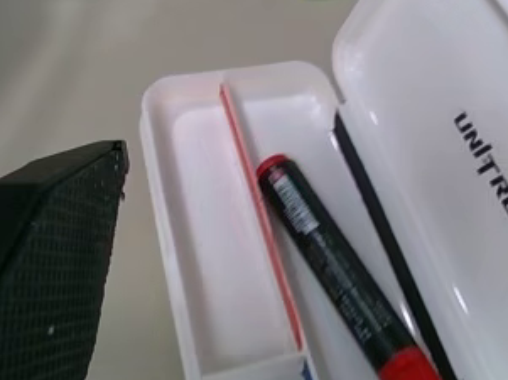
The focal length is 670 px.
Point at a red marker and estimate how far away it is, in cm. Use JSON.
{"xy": [355, 296], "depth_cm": 23.2}
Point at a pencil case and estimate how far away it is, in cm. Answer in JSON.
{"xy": [481, 196], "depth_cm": 22.6}
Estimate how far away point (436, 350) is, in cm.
22.8
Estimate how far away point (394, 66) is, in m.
0.271
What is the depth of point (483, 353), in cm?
22.1
